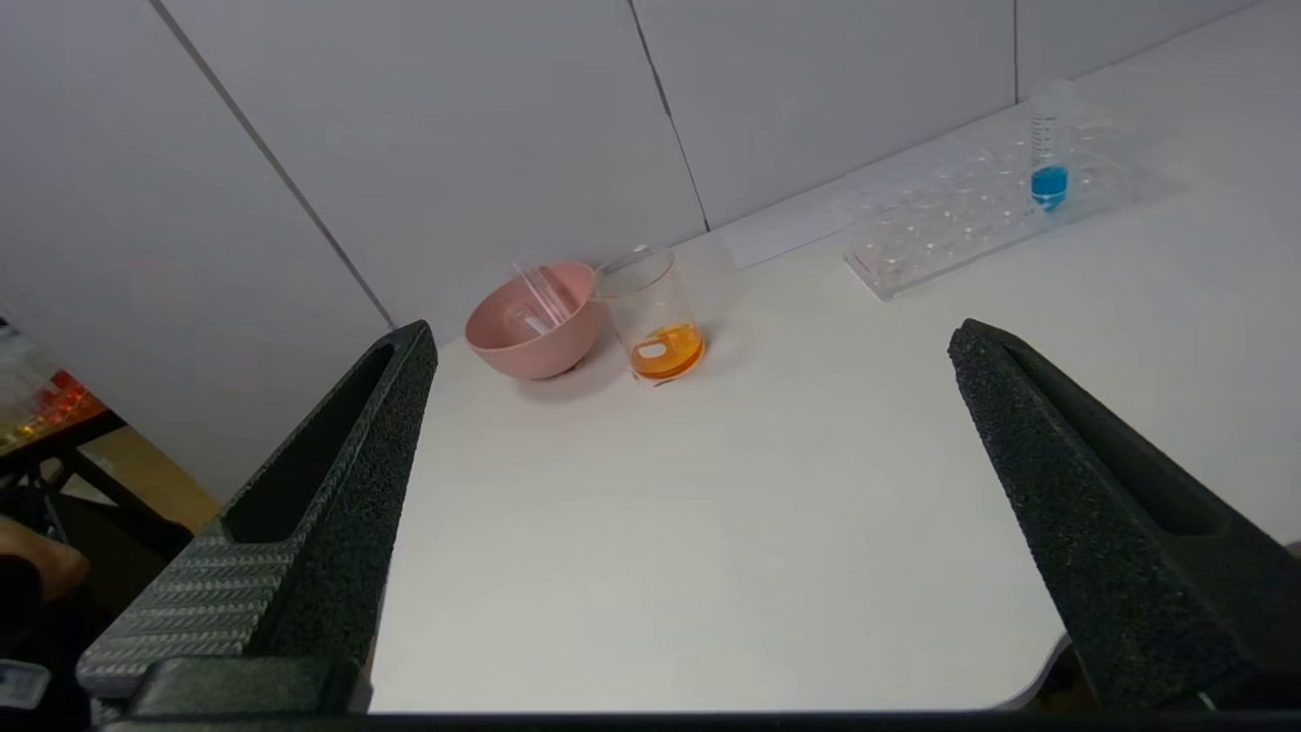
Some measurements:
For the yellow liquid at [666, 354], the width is 0.071 m.
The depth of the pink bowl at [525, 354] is 0.630 m.
